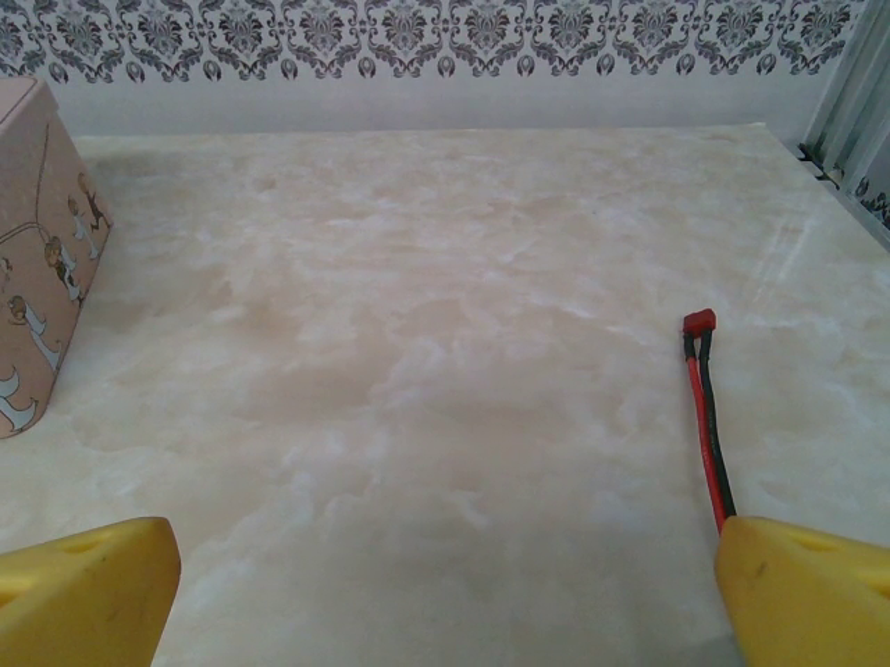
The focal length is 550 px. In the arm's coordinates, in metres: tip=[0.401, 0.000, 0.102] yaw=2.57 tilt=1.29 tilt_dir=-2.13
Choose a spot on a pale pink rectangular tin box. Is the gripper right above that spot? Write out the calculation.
Pale pink rectangular tin box: pixel (53, 216)
Spot straight below the gripper: below the picture
Error right in the picture ≈ -0.194 m
Error up in the picture ≈ 0.192 m
Picture right, in the arm's axes = (cos(yaw), sin(yaw)) = (cos(2.57), sin(2.57)) = (-0.841, 0.541)
Picture up, in the arm's axes = (-sin(yaw), cos(yaw)) = (-0.541, -0.841)
Move = error right × picture right + error up × picture up = -0.194 × (-0.841, 0.541) + 0.192 × (-0.541, -0.841) = (0.059, -0.266) m
New position = tip + move = (0.401, 0.000) + (0.059, -0.266) = (0.460, -0.266) m
Distance to move = √(0.059² + (-0.266)²) = 0.272 m
Lined up (within 0.02 m)? 0.272 ≥ 0.02, so no
